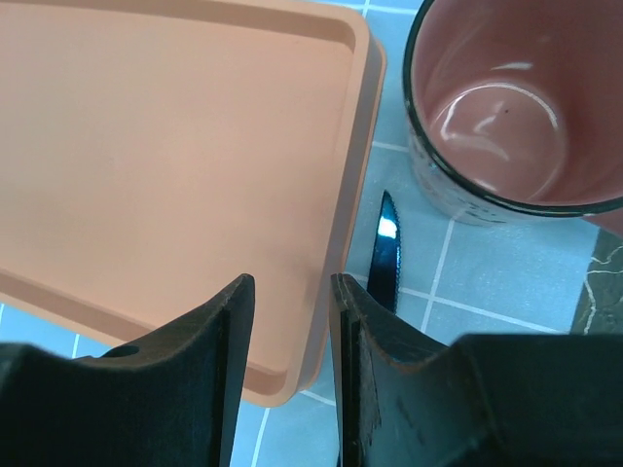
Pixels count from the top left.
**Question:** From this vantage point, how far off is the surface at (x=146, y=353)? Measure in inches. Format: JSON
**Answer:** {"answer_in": 2.8}

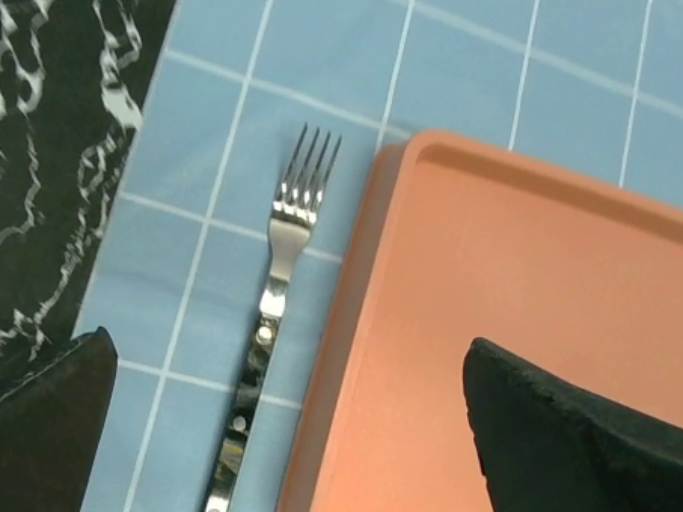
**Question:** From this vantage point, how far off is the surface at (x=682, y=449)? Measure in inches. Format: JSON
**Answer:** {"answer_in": 3.2}

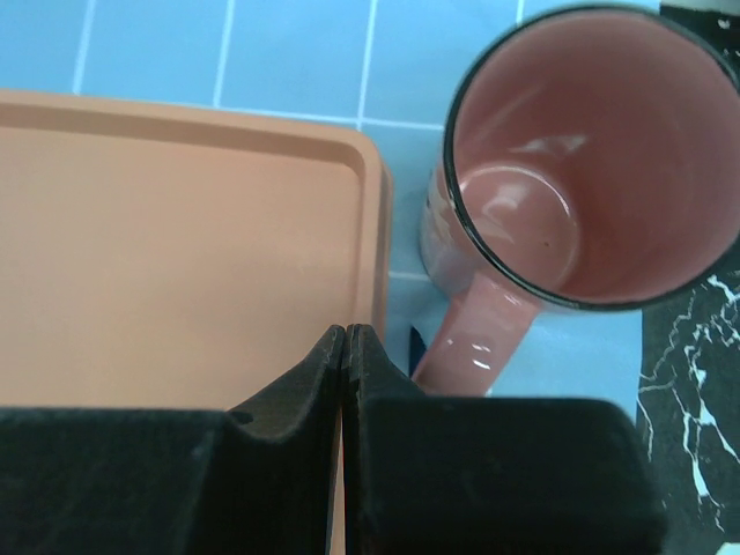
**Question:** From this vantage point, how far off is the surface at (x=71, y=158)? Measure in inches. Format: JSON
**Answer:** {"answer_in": 9.2}

